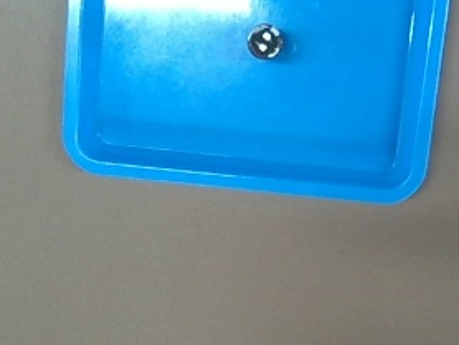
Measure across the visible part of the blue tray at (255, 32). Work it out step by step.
Real size ≈ 33.4 cm
Opposite edges: (69, 20), (442, 57)
Apparent size = √((442 - 69)² + (57 - 20)²) = 375 px
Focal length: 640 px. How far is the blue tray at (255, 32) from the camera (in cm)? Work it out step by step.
Distance = focal length · real size / apparent size = 640 · 33.4 / 375 = 57.0 cm
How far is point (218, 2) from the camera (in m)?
0.586
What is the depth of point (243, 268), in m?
0.630
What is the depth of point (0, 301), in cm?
63.4
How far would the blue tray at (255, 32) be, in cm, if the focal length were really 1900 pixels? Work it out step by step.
Distance = focal length · real size / apparent size = 1900 · 33.4 / 375 = 169.2 cm
